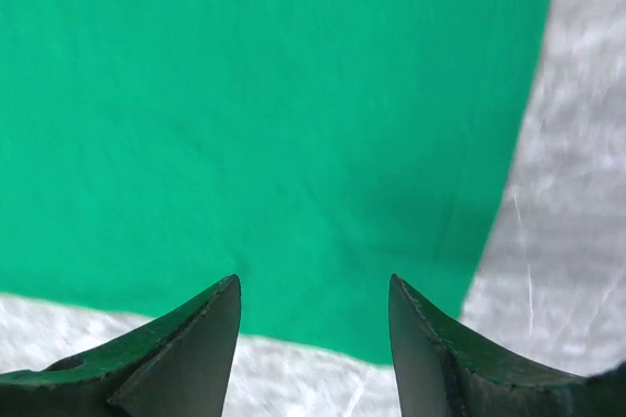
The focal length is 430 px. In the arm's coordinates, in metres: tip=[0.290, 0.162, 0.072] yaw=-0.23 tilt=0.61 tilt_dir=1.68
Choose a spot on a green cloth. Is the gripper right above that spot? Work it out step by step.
Green cloth: at (300, 132)
Where the gripper would land: (347, 235)
Offset right in the picture ≈ -0.022 m
Offset up in the picture ≈ 0.047 m
Picture right, in the arm's axes = (cos(yaw), sin(yaw)) = (cos(-0.23), sin(-0.23)) = (0.974, -0.228)
Picture up, in the arm's axes = (-sin(yaw), cos(yaw)) = (0.228, 0.974)
Move = offset right · picture right + offset up · picture up = -0.022 · (0.974, -0.228) + 0.047 · (0.228, 0.974) = (-0.011, 0.051) m
Target = tip + move = (0.290, 0.162) + (-0.011, 0.051) = (0.279, 0.213) m
Length of the move = √((-0.011)² + 0.051²) = 0.052 m
Lined up (within 0.02 m)? 0.052 ≥ 0.02, so no
